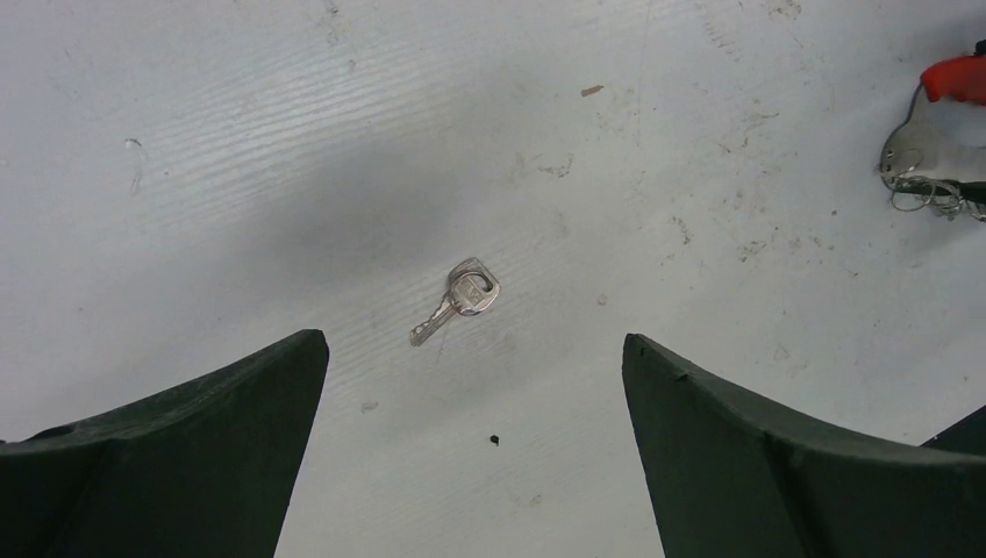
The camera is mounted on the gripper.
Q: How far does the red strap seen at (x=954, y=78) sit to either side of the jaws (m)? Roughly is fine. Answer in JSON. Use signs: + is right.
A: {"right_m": 0.28}
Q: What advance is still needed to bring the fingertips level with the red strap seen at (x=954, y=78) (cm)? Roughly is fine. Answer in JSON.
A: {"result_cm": 21}
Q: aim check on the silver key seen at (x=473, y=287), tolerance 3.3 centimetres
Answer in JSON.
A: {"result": false}
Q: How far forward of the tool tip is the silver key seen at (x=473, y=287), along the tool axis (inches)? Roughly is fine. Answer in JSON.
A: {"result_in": 3}
